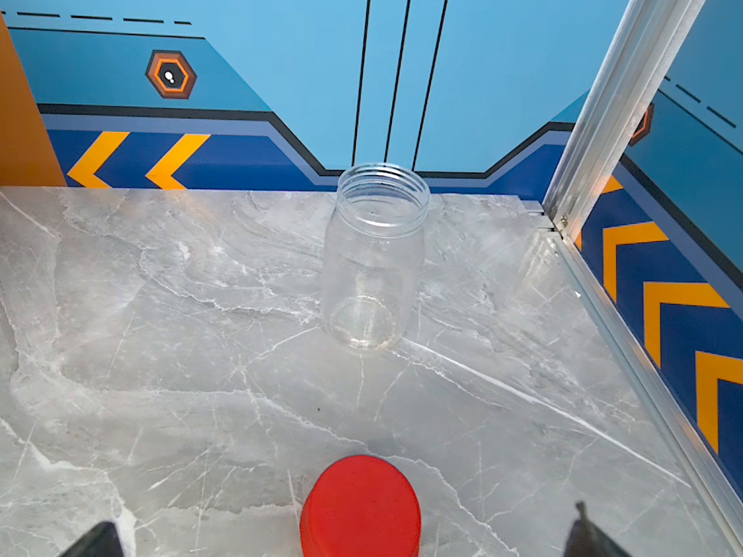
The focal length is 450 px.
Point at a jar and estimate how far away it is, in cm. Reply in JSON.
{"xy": [372, 266], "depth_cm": 30.6}
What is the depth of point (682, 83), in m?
0.410
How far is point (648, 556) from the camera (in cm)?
27.7
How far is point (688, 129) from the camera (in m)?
0.404
